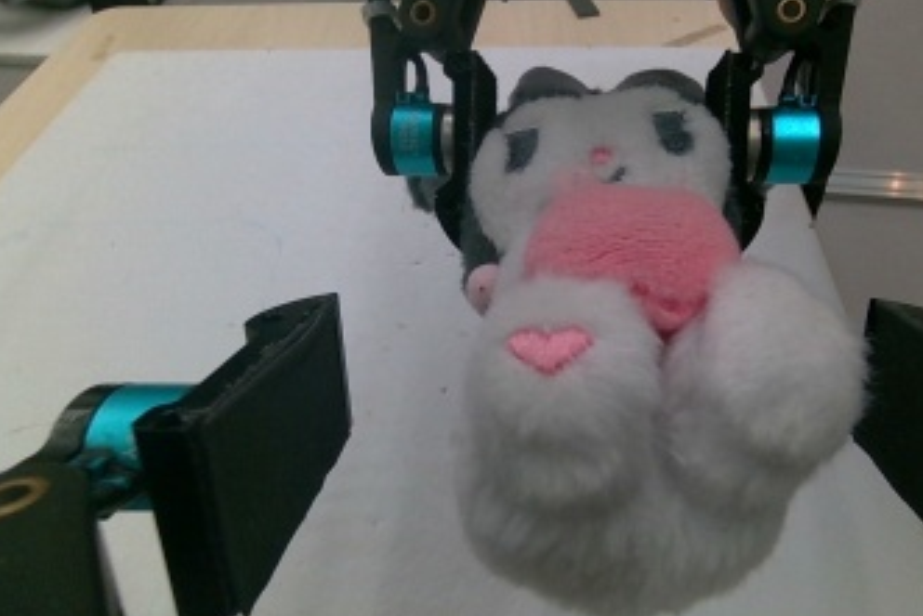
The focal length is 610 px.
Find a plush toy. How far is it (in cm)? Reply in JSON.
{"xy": [662, 386], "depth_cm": 6.2}
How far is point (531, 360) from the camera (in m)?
0.061
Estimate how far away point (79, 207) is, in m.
0.368
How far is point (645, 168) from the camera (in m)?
0.088
